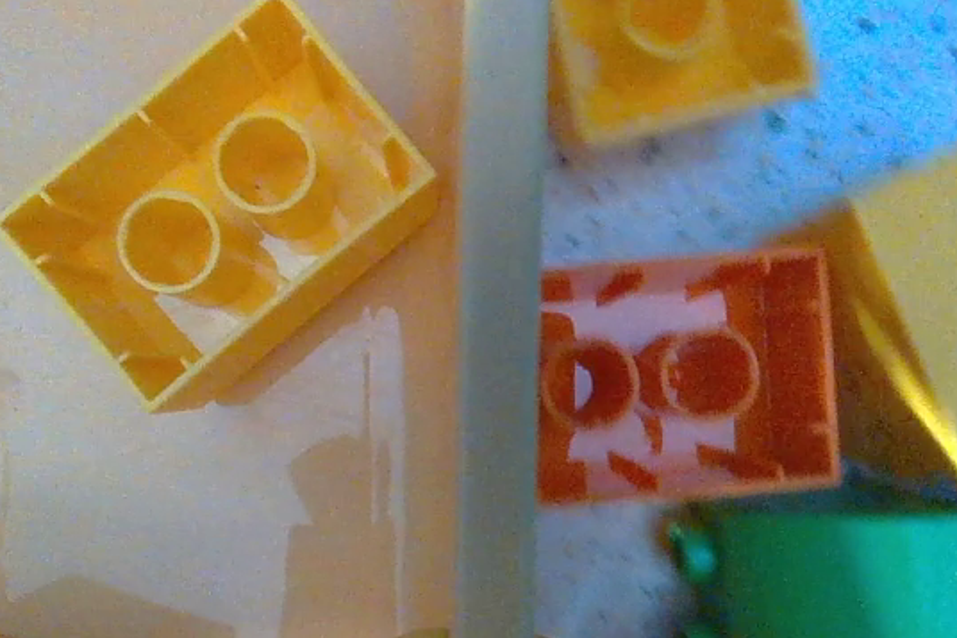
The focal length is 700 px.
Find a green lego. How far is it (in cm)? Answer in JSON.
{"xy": [857, 622], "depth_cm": 8.7}
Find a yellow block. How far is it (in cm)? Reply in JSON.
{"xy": [932, 251], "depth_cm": 8.4}
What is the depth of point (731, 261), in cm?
9.3
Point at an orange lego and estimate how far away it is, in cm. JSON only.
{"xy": [686, 381], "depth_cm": 10.1}
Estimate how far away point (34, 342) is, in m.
0.11
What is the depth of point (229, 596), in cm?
11.2
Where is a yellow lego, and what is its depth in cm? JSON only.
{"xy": [257, 183], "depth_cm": 10.5}
